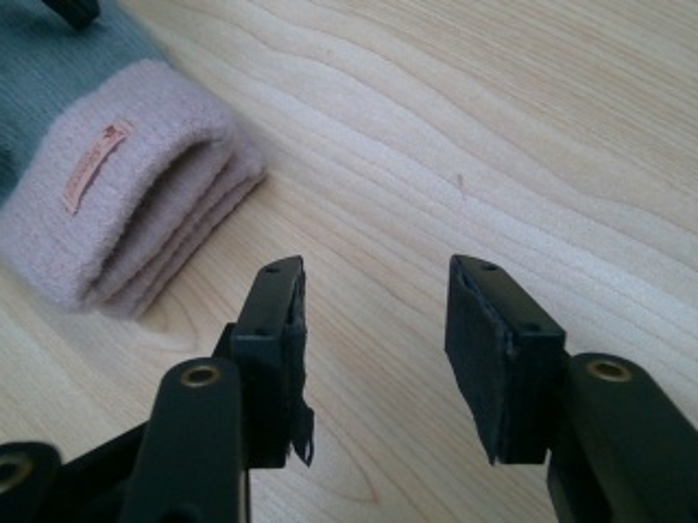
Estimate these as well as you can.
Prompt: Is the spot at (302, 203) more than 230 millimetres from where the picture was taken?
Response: no

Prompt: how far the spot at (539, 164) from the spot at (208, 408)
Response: roughly 147 millimetres

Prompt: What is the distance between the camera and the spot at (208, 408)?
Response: roughly 62 millimetres

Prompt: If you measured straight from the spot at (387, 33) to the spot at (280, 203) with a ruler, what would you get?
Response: roughly 83 millimetres

